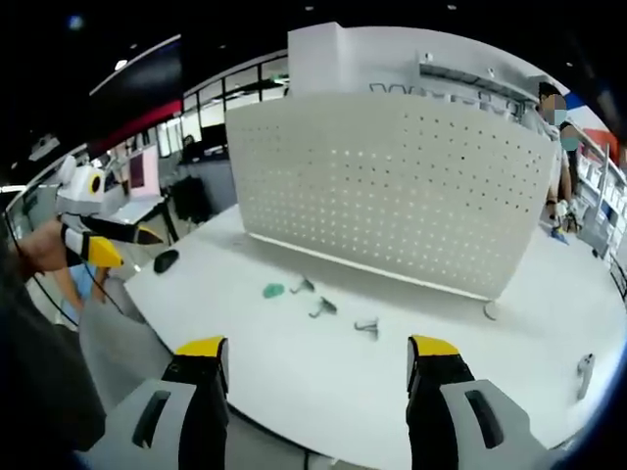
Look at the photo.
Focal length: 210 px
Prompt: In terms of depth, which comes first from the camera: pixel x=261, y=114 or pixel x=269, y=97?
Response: pixel x=261, y=114

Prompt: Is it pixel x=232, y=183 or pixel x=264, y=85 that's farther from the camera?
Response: pixel x=264, y=85

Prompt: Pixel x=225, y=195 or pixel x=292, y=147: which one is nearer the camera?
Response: pixel x=292, y=147

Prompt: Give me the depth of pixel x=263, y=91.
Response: 3.09 meters

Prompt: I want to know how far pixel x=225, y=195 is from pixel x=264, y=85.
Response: 2.50 meters

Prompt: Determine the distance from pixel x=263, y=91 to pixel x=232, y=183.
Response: 2.38 meters

